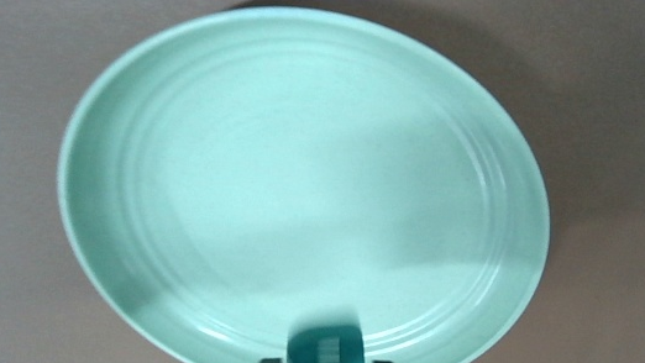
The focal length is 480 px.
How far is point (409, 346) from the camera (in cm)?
24.9
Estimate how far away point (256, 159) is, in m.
0.201
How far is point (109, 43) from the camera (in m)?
0.179
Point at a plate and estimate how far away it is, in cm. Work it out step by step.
Pixel: (276, 169)
Endpoints: (58, 191), (546, 202)
Size in pixels = sqrt((546 - 58)^2 + (202 - 191)^2) = 488 px
Physical size: about 18.7 cm
Distance from the camera = focal length * physical size / size in pixels = 480 * 18.7 / 488 = 18.4 cm
